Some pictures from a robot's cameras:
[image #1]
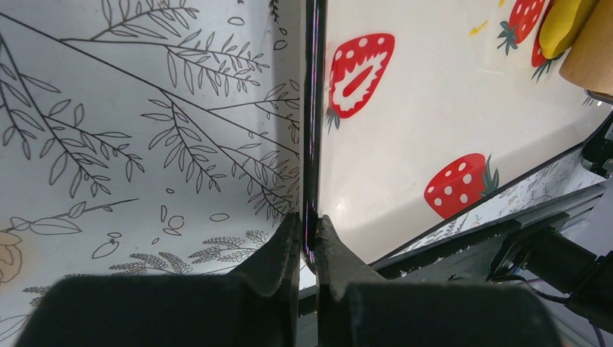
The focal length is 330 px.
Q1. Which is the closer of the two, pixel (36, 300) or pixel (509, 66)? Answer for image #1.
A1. pixel (36, 300)

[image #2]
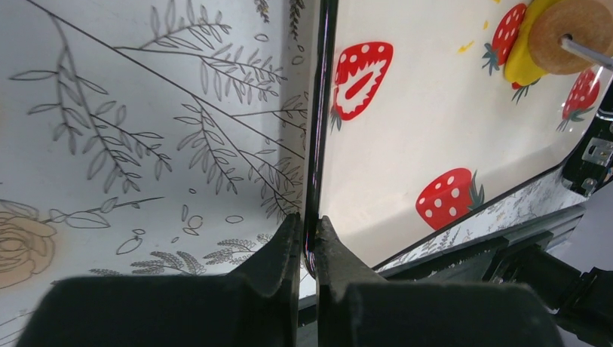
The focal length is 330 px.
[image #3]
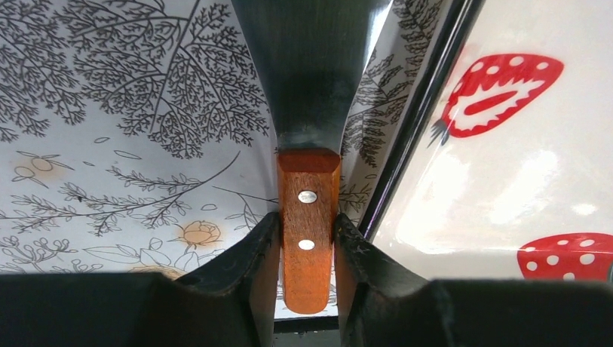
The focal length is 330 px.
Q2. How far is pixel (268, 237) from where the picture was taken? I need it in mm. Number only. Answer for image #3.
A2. 107

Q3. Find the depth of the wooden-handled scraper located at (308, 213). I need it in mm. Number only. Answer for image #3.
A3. 124

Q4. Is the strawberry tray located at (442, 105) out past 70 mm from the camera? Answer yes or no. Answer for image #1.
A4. yes

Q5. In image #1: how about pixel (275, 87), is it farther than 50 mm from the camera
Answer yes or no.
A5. yes

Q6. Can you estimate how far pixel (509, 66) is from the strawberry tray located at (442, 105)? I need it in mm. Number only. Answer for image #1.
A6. 60

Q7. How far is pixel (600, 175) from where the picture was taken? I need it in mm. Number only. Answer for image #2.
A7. 369

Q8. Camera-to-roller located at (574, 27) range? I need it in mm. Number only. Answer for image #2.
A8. 176

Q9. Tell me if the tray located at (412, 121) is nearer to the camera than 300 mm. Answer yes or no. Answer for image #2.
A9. yes

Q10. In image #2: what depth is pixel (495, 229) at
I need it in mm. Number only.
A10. 352

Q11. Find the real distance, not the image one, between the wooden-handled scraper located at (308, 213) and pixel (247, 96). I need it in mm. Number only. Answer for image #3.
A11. 48

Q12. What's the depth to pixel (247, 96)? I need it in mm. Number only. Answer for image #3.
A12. 107

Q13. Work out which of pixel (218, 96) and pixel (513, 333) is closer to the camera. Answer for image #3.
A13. pixel (513, 333)

